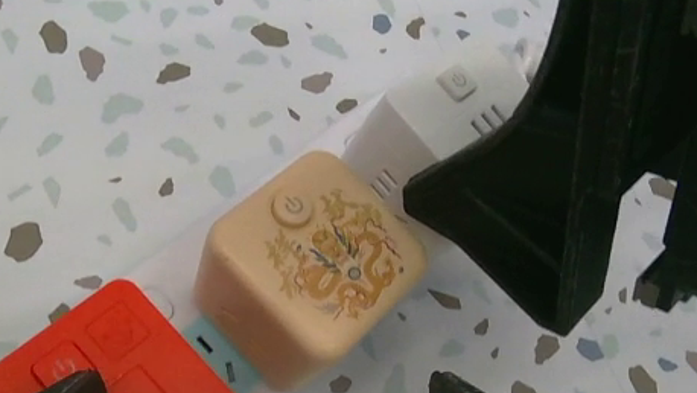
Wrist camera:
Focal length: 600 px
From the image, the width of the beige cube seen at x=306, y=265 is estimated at 2.8 inches.
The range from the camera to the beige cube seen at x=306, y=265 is 7.1 inches.
